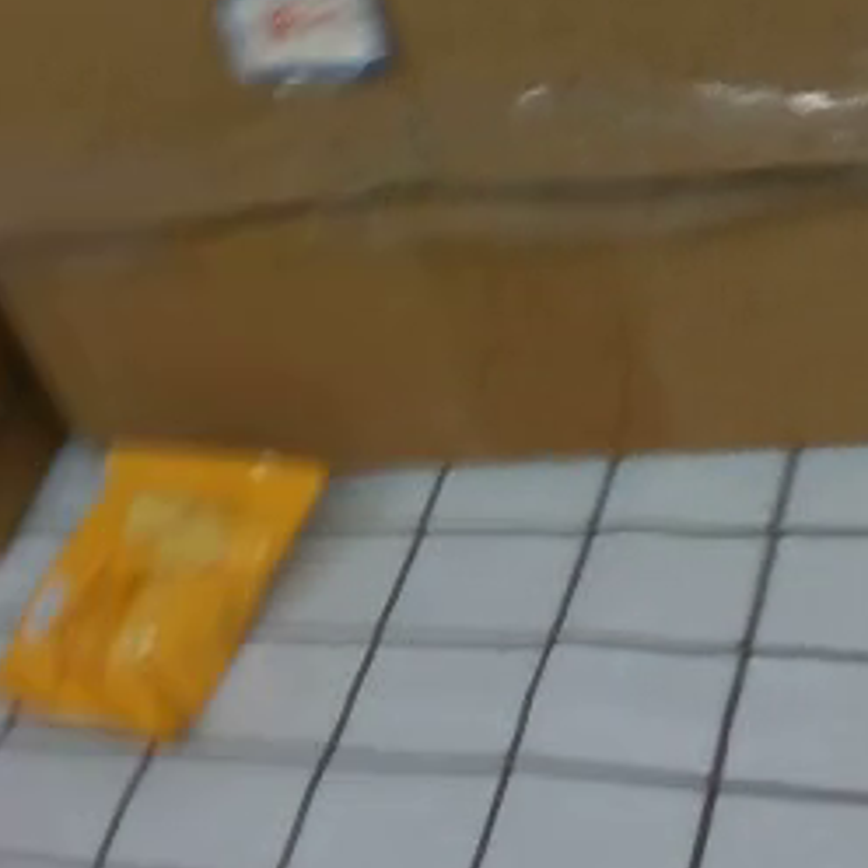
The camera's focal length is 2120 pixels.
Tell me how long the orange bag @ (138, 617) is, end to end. Estimated 8.0 cm.
